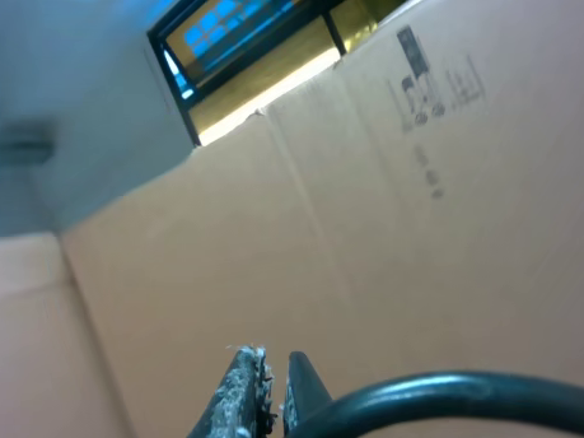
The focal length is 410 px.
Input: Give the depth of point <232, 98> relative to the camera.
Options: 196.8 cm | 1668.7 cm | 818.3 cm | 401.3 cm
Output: 196.8 cm
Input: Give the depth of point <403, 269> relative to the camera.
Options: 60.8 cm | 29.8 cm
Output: 60.8 cm
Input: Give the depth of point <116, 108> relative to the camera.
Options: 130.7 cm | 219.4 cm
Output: 219.4 cm
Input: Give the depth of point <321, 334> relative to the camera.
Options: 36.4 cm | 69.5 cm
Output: 69.5 cm
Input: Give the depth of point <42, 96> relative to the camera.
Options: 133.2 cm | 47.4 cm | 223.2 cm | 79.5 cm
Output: 223.2 cm
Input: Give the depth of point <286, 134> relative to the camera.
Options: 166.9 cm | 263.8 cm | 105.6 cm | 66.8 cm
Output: 66.8 cm
